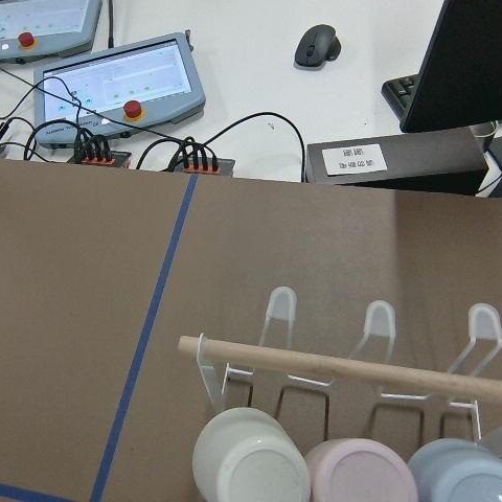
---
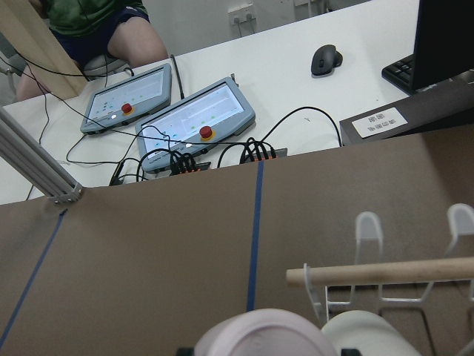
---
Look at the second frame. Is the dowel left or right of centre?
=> Right
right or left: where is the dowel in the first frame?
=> Right
